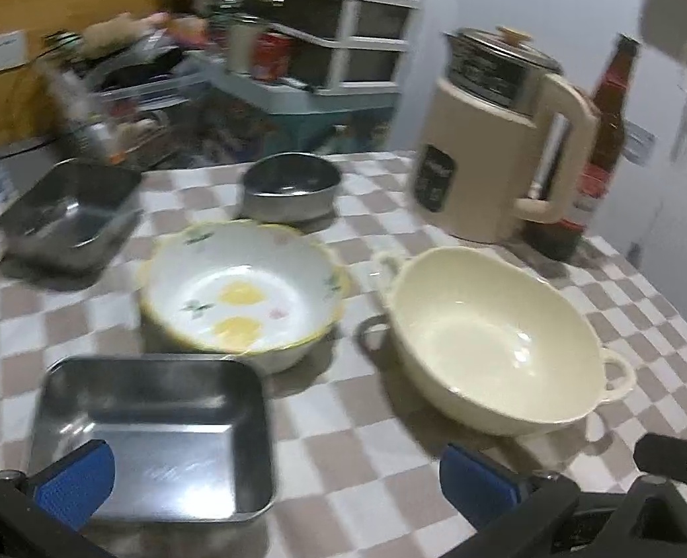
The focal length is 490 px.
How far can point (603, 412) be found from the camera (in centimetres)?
37.6

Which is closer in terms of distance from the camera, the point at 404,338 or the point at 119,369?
the point at 119,369

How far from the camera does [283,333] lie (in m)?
0.36

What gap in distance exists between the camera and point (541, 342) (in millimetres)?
398

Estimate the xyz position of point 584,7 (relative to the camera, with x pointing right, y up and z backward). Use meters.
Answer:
(0.392, 0.432, -0.629)

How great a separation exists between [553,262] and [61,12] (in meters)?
1.08

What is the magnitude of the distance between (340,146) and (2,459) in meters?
0.82

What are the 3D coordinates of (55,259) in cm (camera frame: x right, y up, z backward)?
(-22.8, 2.0, -34.8)

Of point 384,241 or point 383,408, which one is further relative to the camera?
point 384,241

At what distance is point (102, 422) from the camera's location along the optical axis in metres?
0.27

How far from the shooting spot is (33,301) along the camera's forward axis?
34.1cm

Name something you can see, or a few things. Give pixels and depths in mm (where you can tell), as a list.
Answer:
- round steel bowl (291, 185)
- cream electric kettle (496, 159): 478 mm
- cream two-handled bowl (493, 337): 416 mm
- flowered white bowl (242, 294): 384 mm
- square steel tray (159, 430): 283 mm

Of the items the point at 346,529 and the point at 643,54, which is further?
the point at 643,54

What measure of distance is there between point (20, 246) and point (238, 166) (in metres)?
0.28

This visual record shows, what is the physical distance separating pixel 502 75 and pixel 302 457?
383 millimetres

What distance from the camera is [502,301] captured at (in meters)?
0.42

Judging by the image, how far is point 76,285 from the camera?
0.36 m

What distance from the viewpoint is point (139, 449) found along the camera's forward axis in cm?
26.9
